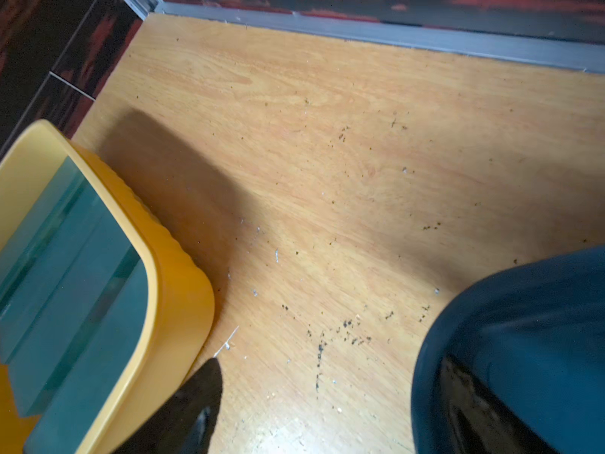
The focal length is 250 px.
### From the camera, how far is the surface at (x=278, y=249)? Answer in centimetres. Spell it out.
Twenty-two centimetres

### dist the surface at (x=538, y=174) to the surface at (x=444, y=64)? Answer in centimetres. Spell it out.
Eleven centimetres

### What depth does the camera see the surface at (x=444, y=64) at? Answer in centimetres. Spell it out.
Twenty centimetres

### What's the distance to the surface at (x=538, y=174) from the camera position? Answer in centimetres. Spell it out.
Fifteen centimetres

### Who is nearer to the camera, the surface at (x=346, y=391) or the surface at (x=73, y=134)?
The surface at (x=346, y=391)

